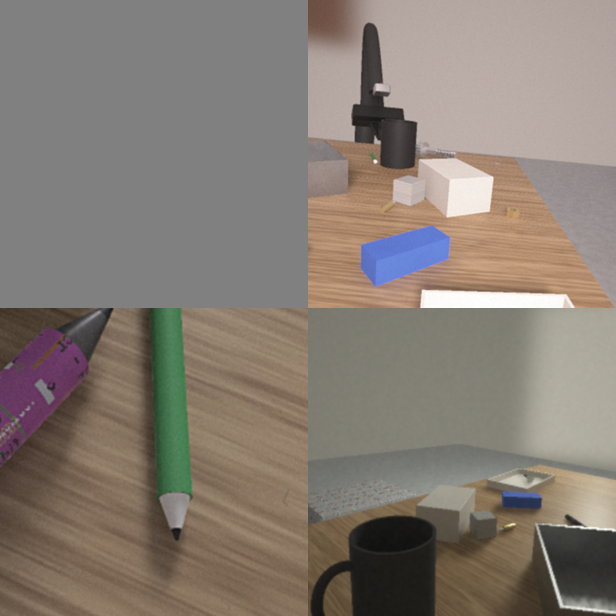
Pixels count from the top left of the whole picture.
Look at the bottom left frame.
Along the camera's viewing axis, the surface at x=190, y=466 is 0.175 meters out.
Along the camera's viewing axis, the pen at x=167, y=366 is 0.184 meters out.
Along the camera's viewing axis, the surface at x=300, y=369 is 0.199 meters out.
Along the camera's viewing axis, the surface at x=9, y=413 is 0.164 meters out.
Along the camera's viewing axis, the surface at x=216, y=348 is 0.198 meters out.
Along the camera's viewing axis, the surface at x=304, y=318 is 0.206 meters out.
